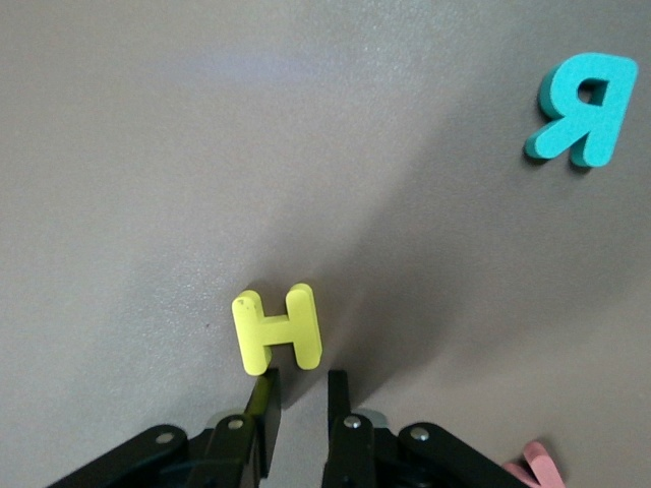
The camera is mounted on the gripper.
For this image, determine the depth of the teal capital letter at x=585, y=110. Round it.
13 centimetres
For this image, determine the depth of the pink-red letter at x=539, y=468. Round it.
15 centimetres
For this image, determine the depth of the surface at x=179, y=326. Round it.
15 centimetres
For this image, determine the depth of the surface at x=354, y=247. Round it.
15 centimetres
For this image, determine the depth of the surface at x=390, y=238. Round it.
14 centimetres
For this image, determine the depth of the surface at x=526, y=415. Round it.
16 centimetres
